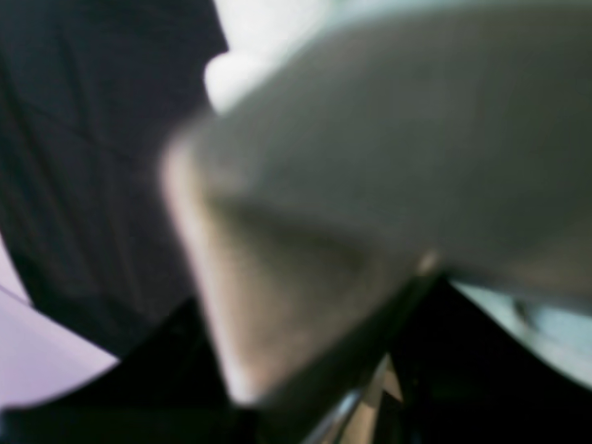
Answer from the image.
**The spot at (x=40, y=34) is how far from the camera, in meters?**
about 0.206 m

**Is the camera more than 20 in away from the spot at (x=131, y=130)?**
no

